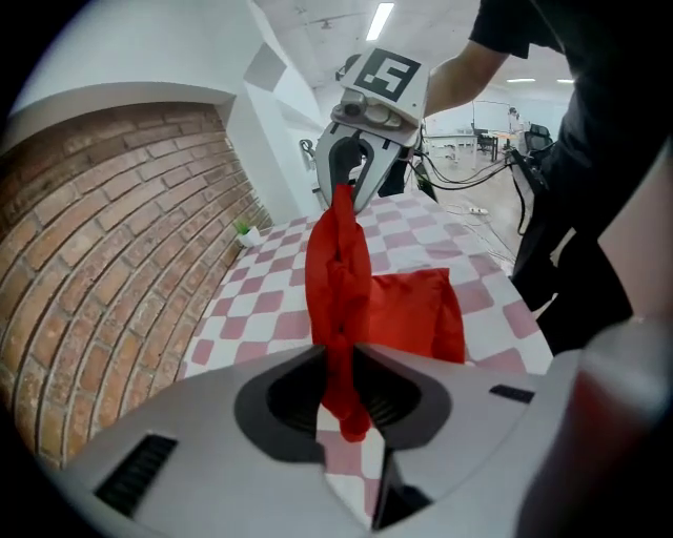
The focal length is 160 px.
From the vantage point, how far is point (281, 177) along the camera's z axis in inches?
29.83

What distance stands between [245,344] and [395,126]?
452 millimetres

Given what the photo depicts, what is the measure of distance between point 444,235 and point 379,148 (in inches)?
12.73

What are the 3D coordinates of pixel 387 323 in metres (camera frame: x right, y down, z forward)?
(0.080, 0.087, 0.239)

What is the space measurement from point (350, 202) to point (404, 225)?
33.1 centimetres

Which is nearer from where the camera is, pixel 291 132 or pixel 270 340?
pixel 270 340

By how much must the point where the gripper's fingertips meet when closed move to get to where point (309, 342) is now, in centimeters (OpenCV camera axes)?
(-5.8, 8.2, 16.3)

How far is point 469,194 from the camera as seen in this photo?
1.879 m

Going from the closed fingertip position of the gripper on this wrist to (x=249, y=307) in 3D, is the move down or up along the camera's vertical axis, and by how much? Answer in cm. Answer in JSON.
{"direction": "down", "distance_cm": 4.9}

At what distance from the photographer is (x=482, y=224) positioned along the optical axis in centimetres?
140.3

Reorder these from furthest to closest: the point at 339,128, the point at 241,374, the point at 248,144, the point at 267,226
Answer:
the point at 267,226, the point at 248,144, the point at 339,128, the point at 241,374

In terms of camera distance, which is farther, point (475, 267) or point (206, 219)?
point (206, 219)

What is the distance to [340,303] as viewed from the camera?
124mm

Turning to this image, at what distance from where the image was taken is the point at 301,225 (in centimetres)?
63.1

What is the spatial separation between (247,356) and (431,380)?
0.346 metres

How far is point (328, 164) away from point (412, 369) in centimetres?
20.8

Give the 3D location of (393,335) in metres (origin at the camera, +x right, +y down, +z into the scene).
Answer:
(0.087, 0.103, 0.225)

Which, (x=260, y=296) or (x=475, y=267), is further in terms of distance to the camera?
(x=260, y=296)

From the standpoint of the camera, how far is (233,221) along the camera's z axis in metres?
0.618

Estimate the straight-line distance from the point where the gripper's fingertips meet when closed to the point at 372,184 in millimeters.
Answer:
161

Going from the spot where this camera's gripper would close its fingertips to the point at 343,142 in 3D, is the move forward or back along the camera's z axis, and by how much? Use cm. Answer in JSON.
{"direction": "forward", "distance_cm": 5.2}

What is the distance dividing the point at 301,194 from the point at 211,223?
59.3 cm

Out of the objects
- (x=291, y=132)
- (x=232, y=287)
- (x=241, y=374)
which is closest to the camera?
(x=241, y=374)

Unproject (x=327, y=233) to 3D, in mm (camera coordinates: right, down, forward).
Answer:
(-9, -34, 155)

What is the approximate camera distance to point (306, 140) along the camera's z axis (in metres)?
1.832

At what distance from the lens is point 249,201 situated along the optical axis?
0.742 m

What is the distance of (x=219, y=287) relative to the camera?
488 mm
